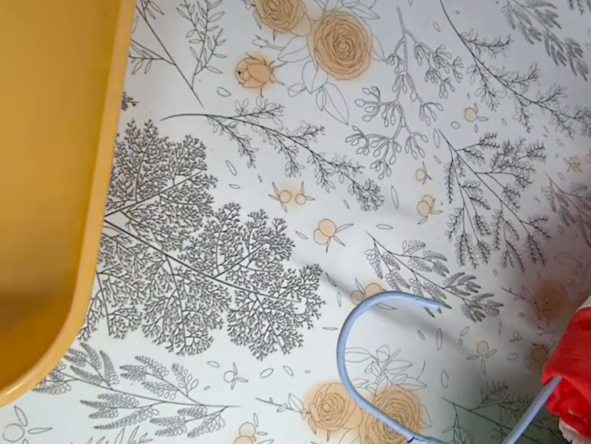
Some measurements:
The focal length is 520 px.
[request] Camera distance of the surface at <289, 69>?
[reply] The surface at <289, 69> appears at a camera distance of 31.0 cm.
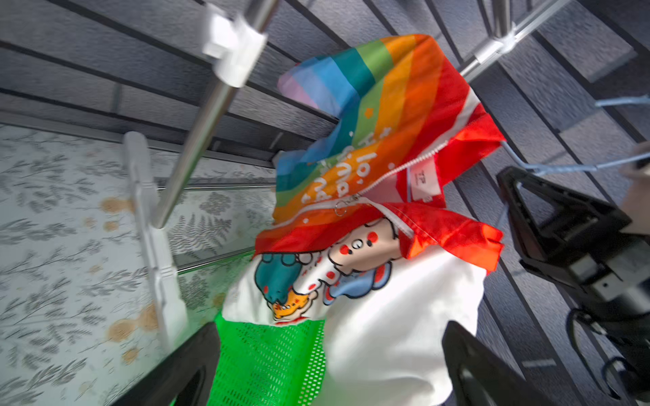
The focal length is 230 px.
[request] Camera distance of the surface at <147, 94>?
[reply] The surface at <147, 94> appears at a camera distance of 44.6 cm.
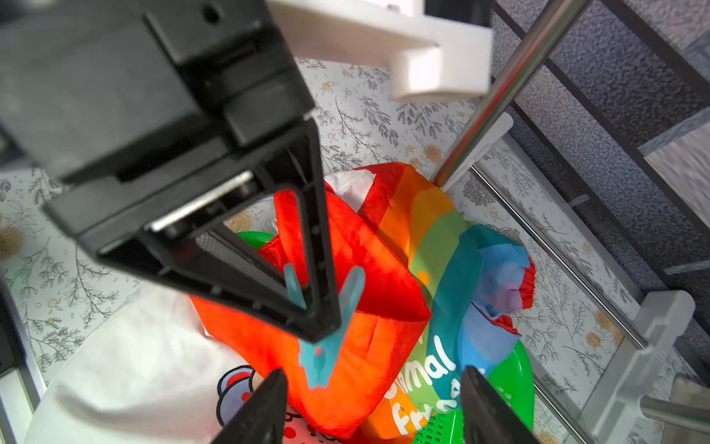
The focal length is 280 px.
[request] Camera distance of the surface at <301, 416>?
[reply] The surface at <301, 416> appears at a camera distance of 28.9 cm.
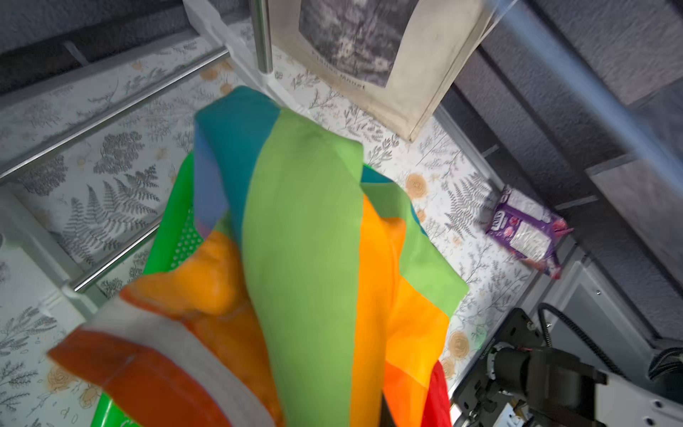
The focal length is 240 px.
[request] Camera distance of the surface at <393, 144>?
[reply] The surface at <393, 144> appears at a camera distance of 46.6 cm.
